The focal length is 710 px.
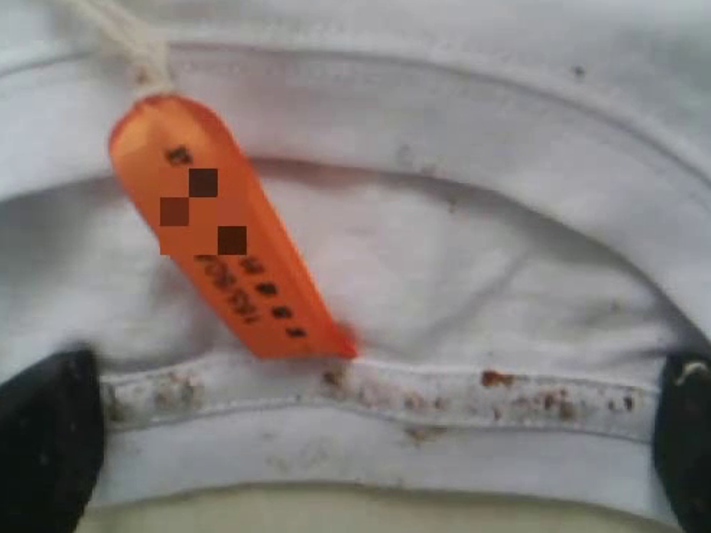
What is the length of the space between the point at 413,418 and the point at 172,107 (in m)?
0.068

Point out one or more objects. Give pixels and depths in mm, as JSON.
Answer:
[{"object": "ribbed collar", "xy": [392, 408], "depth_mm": 128}, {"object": "orange neck tag", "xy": [228, 234], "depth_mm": 105}]

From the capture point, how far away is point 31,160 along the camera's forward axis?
113mm

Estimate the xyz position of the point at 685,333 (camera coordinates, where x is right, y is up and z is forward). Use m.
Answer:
(0.057, -0.012, 0.124)

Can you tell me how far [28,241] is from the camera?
122 mm

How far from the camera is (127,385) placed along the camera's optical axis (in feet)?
0.435

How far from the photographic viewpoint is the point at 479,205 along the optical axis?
4.53 inches

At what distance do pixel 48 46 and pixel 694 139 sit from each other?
0.102 meters

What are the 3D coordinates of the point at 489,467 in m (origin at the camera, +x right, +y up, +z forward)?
(0.025, -0.037, 0.136)

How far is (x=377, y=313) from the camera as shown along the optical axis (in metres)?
0.122

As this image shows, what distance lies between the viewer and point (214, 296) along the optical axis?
4.36 inches

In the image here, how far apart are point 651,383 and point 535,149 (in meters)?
0.050

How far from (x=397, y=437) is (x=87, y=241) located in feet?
0.212

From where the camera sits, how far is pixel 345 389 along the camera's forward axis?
128mm

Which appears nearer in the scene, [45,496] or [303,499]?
[45,496]

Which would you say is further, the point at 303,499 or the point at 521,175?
the point at 303,499

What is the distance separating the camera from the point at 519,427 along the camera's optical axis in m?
0.131
